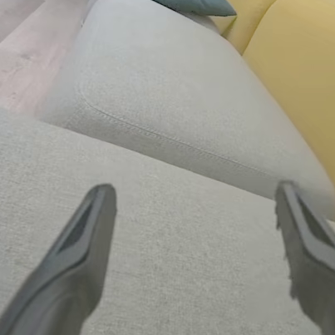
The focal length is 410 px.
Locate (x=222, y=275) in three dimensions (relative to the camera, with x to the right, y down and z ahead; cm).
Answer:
(4.7, 9.1, 34.1)

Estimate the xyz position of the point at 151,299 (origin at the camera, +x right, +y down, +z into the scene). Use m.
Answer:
(-0.011, 0.094, 0.290)

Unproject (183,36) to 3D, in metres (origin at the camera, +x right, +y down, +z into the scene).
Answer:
(0.050, -0.385, 1.186)

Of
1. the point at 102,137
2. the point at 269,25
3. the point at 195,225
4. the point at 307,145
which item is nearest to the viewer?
the point at 195,225

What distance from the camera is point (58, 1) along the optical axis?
2382 mm

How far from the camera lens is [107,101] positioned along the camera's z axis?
65.1 centimetres

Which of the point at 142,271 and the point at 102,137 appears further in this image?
the point at 102,137

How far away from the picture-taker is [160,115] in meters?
0.674

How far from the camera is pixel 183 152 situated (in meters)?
0.661

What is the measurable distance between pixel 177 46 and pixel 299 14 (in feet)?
1.757

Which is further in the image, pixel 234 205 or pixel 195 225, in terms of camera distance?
pixel 234 205

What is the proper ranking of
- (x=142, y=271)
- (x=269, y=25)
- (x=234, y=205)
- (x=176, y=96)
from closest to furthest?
(x=142, y=271), (x=234, y=205), (x=176, y=96), (x=269, y=25)

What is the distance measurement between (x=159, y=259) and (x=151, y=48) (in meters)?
0.682

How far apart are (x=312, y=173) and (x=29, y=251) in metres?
0.623

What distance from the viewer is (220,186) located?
19.73 inches

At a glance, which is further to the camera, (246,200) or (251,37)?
(251,37)

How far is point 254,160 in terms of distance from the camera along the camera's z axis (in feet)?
2.316

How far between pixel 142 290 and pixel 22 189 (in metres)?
0.129

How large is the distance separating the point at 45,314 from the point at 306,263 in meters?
0.050

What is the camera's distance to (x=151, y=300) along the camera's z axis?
0.950 feet

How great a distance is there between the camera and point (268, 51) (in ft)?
4.675

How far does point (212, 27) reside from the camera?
174.9cm

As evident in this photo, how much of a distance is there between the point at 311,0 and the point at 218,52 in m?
0.402
